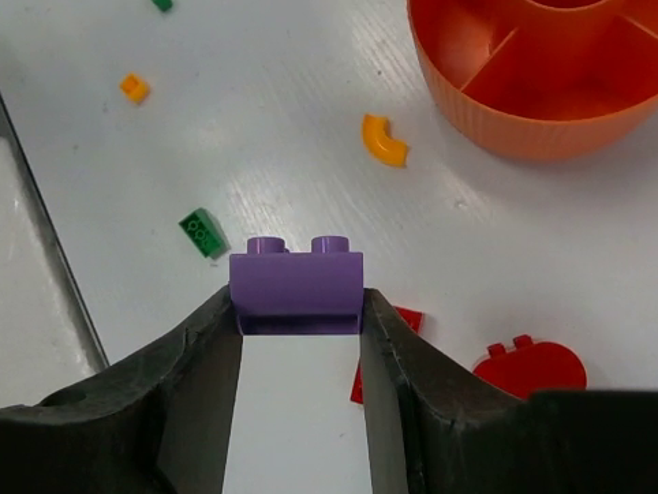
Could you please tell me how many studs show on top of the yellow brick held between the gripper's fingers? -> The brick held between the fingers is actually purple, and two studs show on its top.
what depth is the purple brick at pixel (296,288) at
In inches, please. -> Approx. 5.0 in.
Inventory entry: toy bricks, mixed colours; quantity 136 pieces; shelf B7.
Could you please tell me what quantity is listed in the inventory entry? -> 136 pieces
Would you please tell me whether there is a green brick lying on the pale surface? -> Yes, there is a green brick lying on the pale surface.
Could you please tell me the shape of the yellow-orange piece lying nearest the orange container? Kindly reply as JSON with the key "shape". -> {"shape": "curved"}
